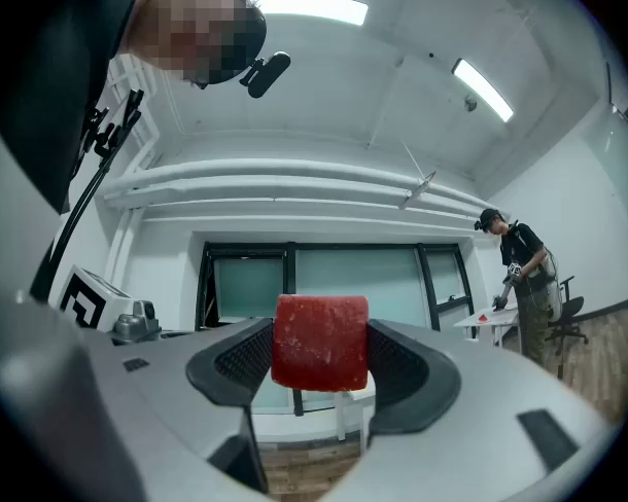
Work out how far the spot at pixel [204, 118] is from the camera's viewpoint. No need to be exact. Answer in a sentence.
Relative to the camera, the spot at pixel [204, 118] sits at a depth of 1.4 meters.
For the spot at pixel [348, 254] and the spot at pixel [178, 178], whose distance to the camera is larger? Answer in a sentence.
In this photo, of the spot at pixel [348, 254] and the spot at pixel [178, 178], the more distant one is the spot at pixel [348, 254].
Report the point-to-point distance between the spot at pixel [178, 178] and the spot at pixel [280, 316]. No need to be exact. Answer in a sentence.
From the spot at pixel [178, 178] to the spot at pixel [280, 316] it is 1.4 meters.
